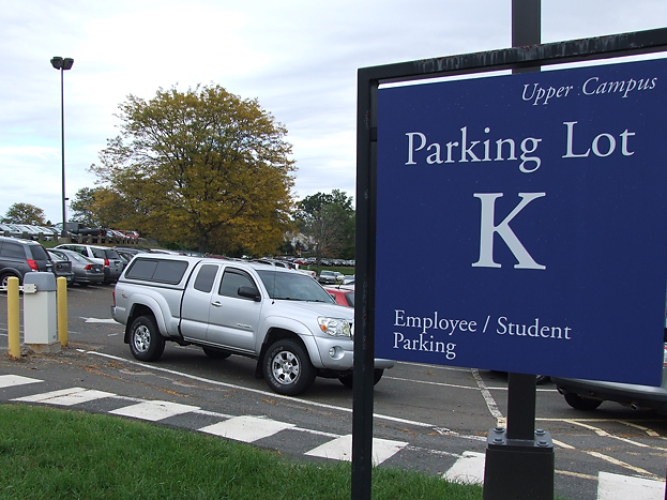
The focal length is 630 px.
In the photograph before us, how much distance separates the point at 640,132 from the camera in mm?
2840

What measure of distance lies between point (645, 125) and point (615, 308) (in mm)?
846

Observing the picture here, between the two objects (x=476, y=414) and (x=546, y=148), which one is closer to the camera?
(x=546, y=148)

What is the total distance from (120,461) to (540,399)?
7322mm

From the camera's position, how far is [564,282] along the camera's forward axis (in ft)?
9.79

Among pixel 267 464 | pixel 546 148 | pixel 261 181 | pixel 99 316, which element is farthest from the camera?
pixel 261 181

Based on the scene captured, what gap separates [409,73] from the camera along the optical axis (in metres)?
3.31

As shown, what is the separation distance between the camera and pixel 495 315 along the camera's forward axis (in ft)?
10.2

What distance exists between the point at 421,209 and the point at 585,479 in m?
3.71

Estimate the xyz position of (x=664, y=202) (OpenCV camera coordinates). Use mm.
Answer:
(1487, -212, 2803)

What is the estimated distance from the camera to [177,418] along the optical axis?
6.97 meters

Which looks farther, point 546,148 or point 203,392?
point 203,392

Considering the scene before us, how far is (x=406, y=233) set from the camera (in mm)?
3299

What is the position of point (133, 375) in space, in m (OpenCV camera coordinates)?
(-3.15, 1.97, 9.99)

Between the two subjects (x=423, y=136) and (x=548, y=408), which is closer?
(x=423, y=136)

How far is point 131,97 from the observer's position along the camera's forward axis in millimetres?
36506

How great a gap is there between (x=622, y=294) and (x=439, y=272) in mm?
867

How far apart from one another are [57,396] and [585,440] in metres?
6.39

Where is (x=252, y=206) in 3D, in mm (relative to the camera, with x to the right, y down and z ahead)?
(-4673, -2526, 36358)

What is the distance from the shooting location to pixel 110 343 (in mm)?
13266

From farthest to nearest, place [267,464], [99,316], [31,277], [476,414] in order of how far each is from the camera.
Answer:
[99,316] > [31,277] > [476,414] > [267,464]

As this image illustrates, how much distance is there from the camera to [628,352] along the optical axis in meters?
2.88

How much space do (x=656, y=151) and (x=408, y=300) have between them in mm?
1368
